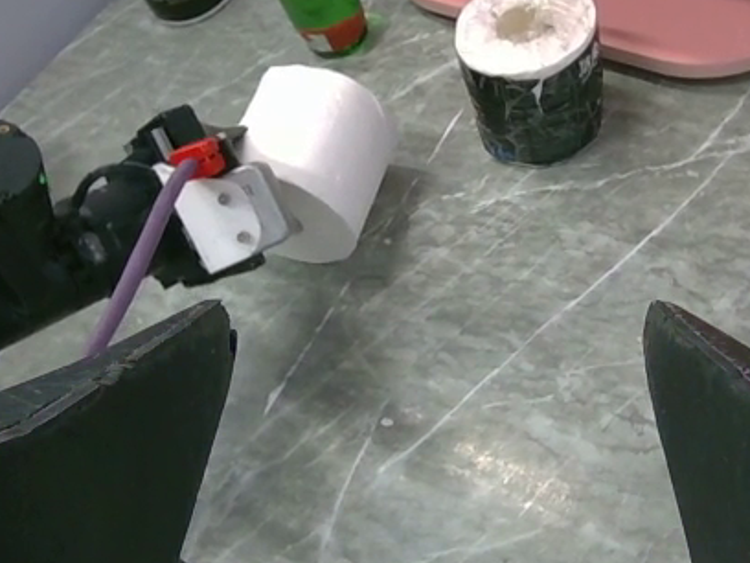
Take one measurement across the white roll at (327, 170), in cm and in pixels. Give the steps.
True size ≈ 9.9 cm
Endpoints: (244, 138), (375, 190)
Size in pixels = √((375 − 244)² + (190 − 138)²) = 141 px
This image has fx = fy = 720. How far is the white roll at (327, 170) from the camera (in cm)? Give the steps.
Distance from the camera = focal length × true size / size in pixels = 720 × 9.9 / 141 = 50.6 cm
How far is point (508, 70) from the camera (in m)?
0.479
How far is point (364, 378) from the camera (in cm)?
49.5
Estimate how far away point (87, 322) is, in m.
0.582
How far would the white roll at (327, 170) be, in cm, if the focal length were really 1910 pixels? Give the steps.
Distance from the camera = focal length × true size / size in pixels = 1910 × 9.9 / 141 = 134.1 cm
